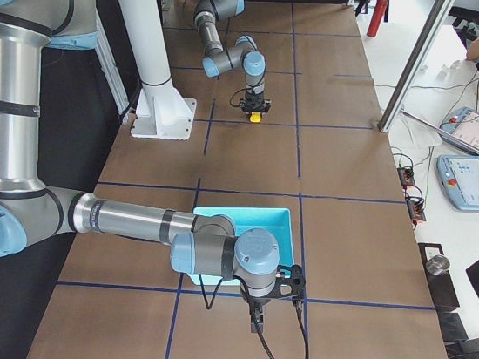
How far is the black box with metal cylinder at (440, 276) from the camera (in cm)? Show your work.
Edge pixels: (431, 243), (448, 308)
Physical size ≈ 22.6 cm
Size in the image = √((448 − 431)² + (308 − 243)²) = 67 px
Focal length ≈ 320 px
Distance from the camera = focal length × physical size / size in the image = 320 × 22.6 / 67 = 107.9 cm
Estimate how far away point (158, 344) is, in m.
0.934
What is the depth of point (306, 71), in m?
1.704
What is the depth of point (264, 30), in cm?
195.6
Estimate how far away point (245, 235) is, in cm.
55.5
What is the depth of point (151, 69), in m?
1.218
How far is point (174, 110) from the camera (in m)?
1.419
